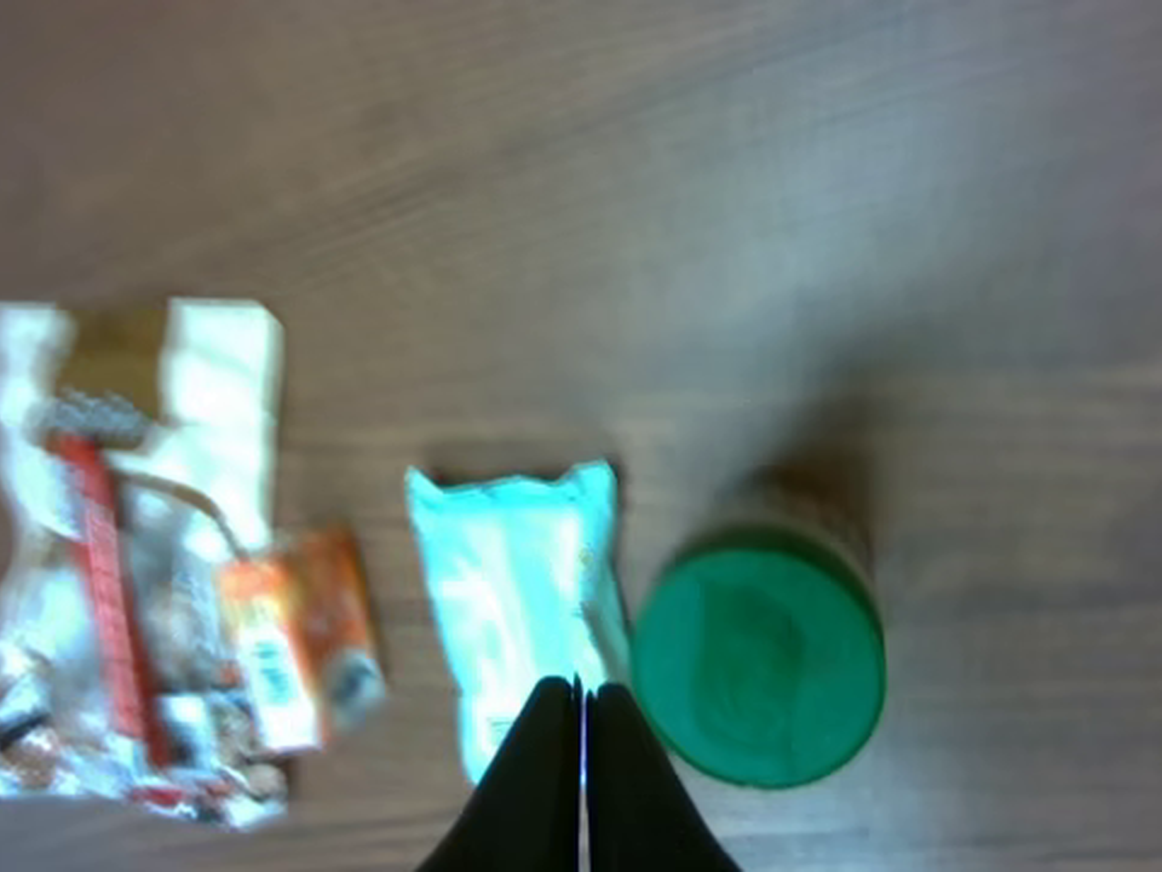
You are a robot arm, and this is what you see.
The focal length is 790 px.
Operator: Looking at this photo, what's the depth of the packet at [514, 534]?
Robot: The distance from the camera to the packet at [514, 534] comes out to 28 centimeters.
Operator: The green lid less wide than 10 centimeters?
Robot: yep
